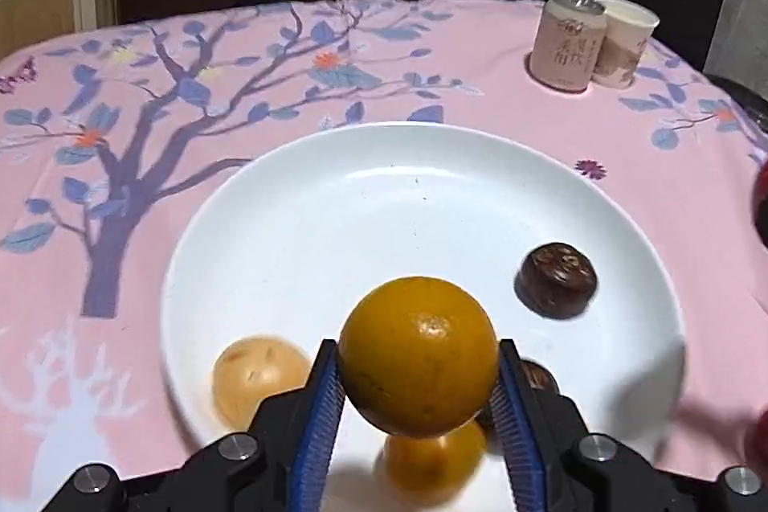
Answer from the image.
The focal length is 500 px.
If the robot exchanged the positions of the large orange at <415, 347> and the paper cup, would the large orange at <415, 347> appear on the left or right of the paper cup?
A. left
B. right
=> B
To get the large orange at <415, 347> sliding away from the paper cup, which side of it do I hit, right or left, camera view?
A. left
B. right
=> B
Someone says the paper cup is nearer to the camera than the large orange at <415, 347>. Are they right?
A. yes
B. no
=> B
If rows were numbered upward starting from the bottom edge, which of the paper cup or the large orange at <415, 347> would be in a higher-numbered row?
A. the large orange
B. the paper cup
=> B
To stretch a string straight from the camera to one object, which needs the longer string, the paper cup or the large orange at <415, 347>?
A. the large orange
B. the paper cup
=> B
